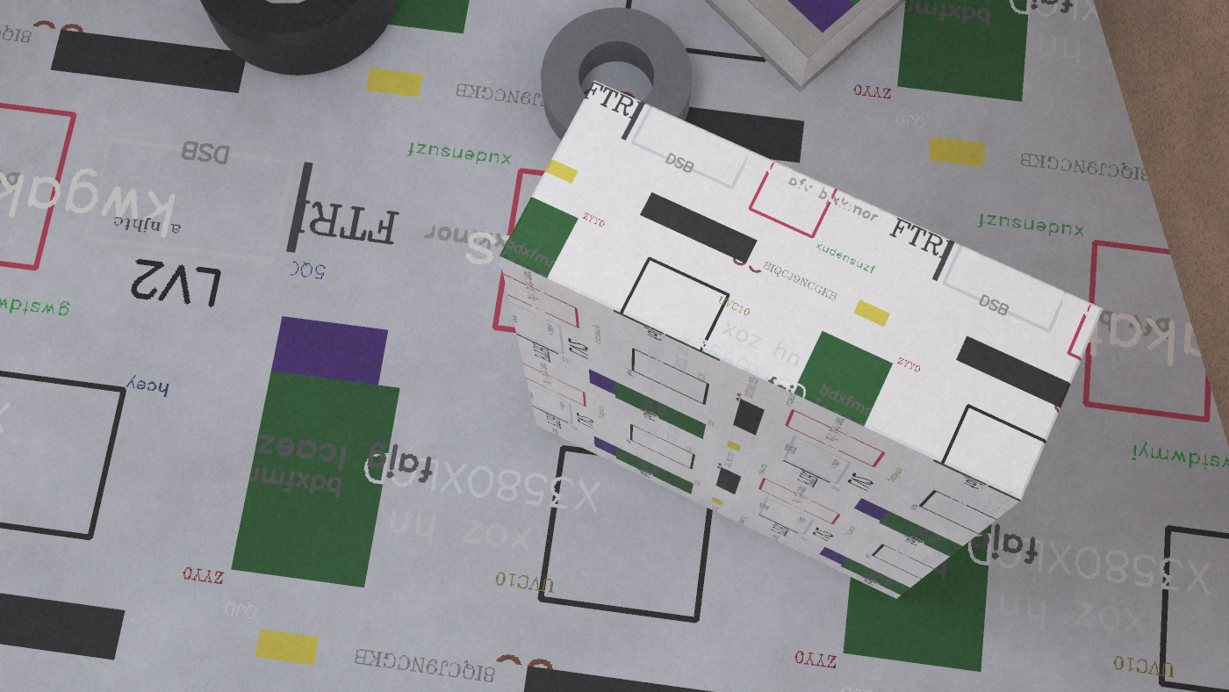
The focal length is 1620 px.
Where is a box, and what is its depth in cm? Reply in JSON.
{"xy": [781, 344], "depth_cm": 45.0}
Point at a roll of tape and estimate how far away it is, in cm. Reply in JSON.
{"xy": [609, 45], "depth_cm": 68.9}
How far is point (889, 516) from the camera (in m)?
0.52
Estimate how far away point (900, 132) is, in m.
0.69
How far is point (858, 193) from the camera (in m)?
0.69
